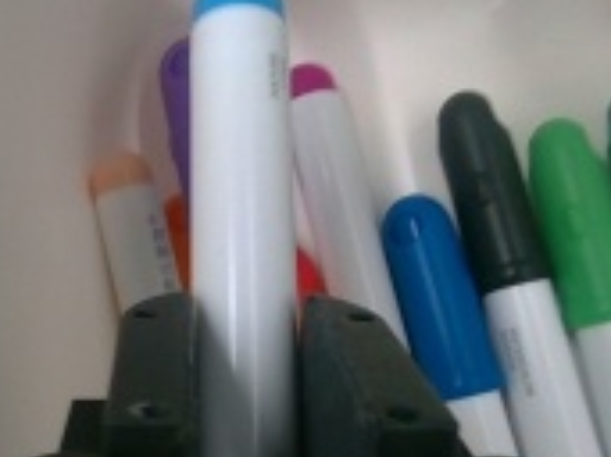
What is the depth value of point <537, 283>?
17.3cm.
how far apart point <423, 255> and point <530, 387>
3.5cm.
Could you estimate how far point <309, 369> is from the camera?
9.5cm.
Is it point <173, 337> or point <530, 387> that's closer to the camera?
Point <173, 337>.
